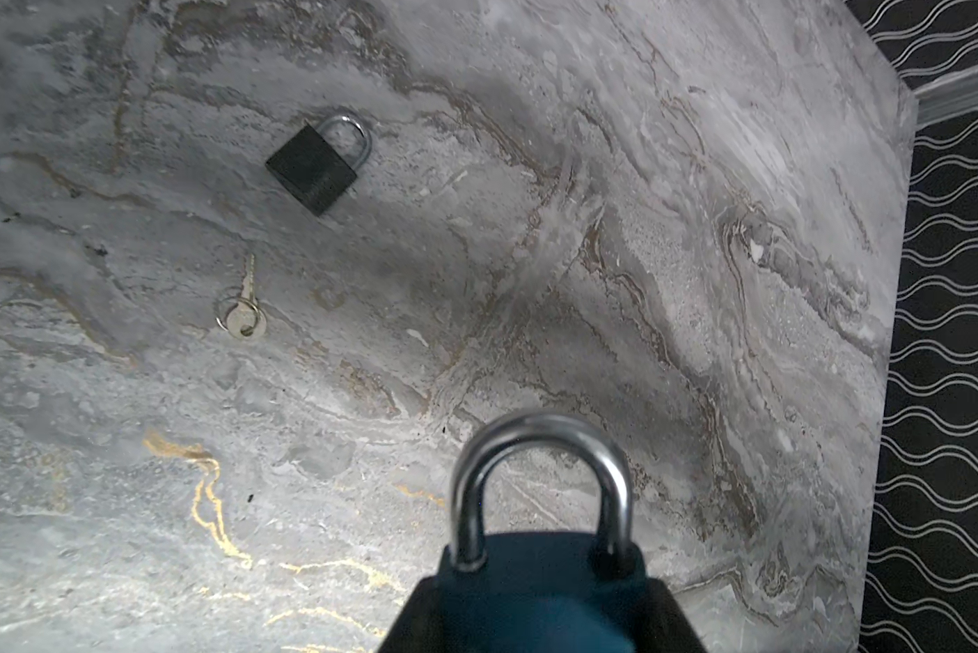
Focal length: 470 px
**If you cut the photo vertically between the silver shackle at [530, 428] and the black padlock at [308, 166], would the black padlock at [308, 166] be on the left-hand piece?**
yes

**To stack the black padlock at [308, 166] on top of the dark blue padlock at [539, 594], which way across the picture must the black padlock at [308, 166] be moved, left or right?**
right

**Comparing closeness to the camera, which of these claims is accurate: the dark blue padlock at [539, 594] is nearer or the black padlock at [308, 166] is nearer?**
the dark blue padlock is nearer

